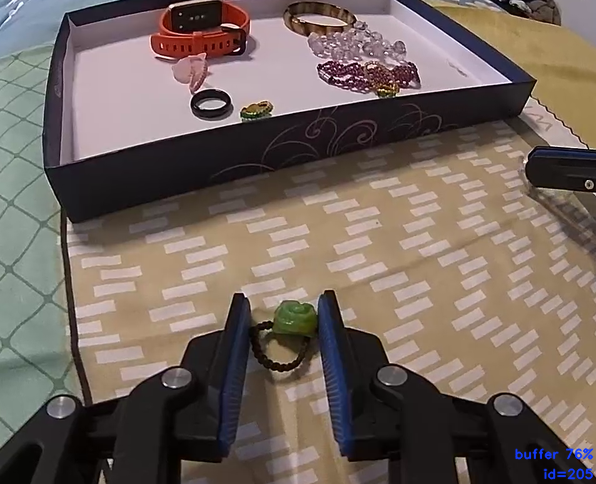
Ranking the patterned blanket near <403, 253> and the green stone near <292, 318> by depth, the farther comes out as the patterned blanket.
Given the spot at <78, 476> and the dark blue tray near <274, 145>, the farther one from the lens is the dark blue tray near <274, 145>.
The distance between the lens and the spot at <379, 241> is 160 millimetres.
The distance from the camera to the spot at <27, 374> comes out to 104 millimetres.
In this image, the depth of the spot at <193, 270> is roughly 141 millimetres.
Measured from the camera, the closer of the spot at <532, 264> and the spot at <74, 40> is the spot at <532, 264>.
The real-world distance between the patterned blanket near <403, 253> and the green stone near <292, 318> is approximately 60 millimetres.
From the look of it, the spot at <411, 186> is 182 millimetres from the camera.
